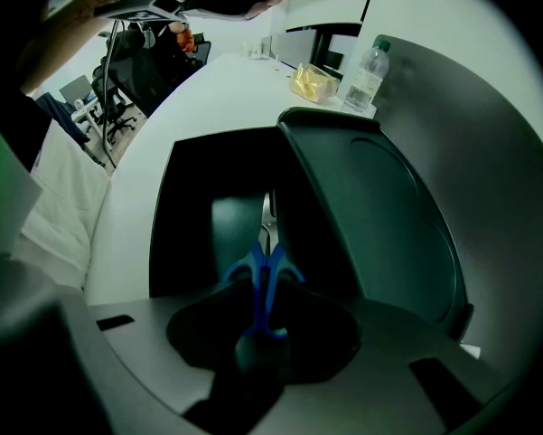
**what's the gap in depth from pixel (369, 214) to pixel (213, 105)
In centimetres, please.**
17.8 centimeters.

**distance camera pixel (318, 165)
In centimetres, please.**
9.1 centimeters.

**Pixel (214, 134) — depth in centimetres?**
11.2 centimeters.

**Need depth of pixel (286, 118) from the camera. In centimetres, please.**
11.1 centimeters.

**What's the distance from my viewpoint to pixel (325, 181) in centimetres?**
8.5 centimeters.

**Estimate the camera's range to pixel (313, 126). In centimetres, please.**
11.5 centimeters.

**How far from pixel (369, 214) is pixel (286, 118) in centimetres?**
11.0 centimeters.

